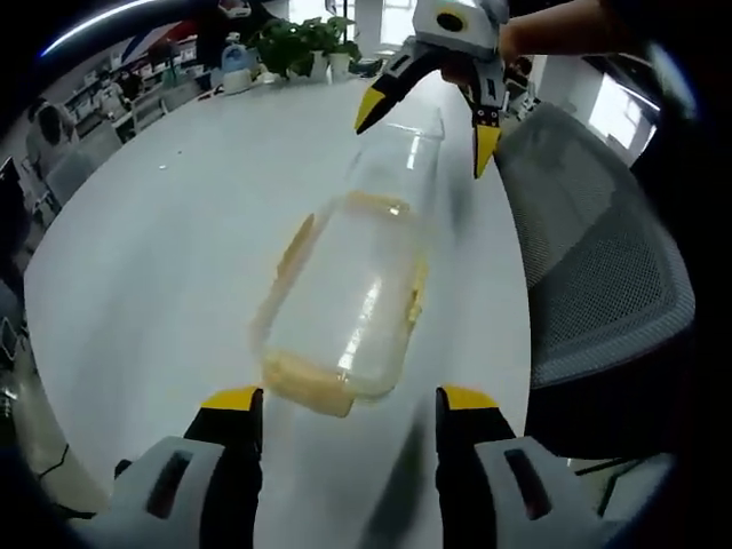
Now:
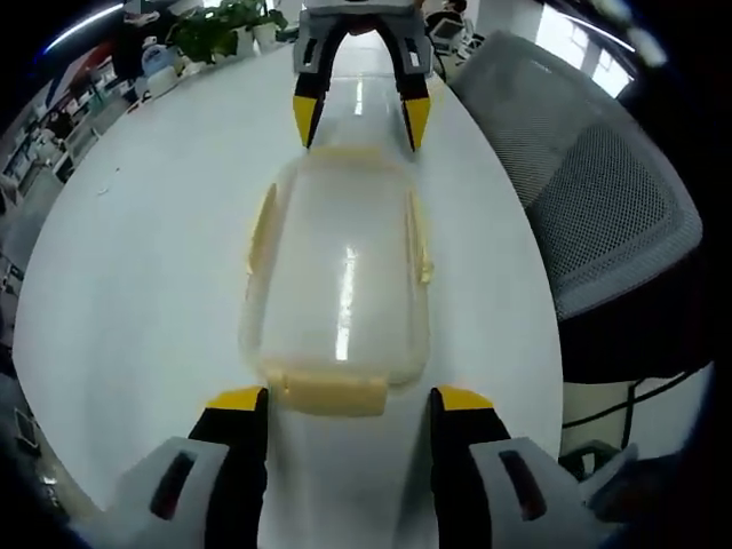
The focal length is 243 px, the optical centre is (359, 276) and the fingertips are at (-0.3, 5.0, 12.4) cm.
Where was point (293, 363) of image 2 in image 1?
[290, 355]
